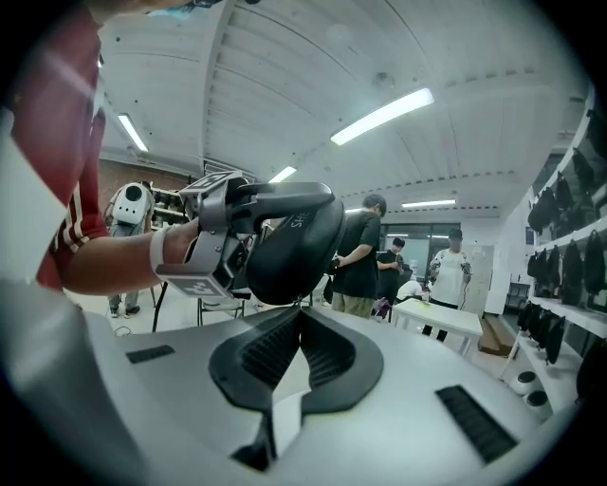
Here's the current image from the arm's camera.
From where this photo was taken, how far away is the surface at (395, 320)? (Unit: metres) -> 1.10 m
What's the z-distance of the surface at (406, 234) from the camera? (Unit: metres) -> 4.17 m
Is it more than 0.9 m from the camera to the surface at (316, 293)? Return a boolean. -> True
